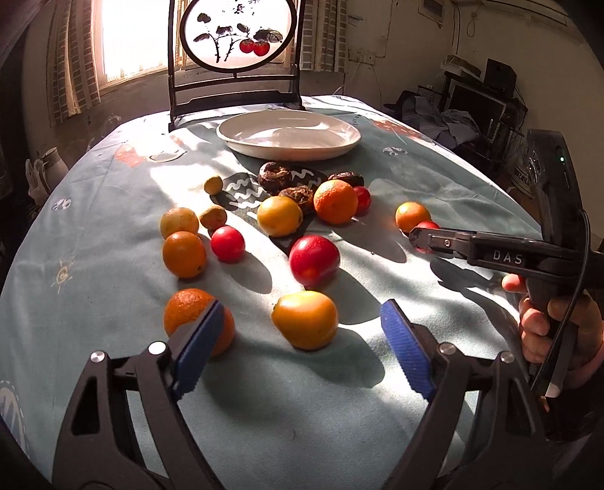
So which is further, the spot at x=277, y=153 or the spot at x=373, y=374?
the spot at x=277, y=153
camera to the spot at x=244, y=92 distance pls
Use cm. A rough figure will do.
53 centimetres
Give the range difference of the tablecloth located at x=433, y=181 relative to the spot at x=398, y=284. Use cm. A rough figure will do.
14 centimetres
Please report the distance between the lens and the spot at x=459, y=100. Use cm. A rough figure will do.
109 centimetres
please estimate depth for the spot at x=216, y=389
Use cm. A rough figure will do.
12 centimetres
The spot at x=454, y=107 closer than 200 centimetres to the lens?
yep
